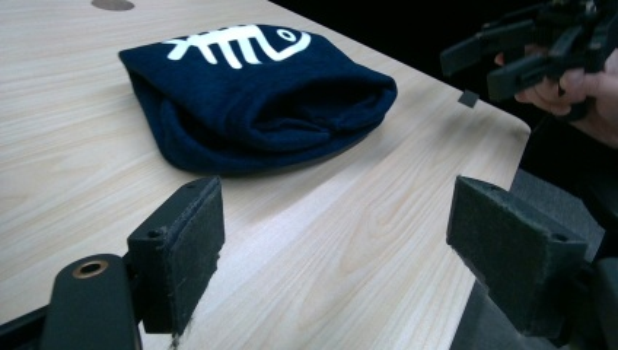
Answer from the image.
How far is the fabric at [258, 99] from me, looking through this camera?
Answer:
Roughly 20.8 cm.
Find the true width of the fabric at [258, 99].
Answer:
Roughly 18.8 cm.
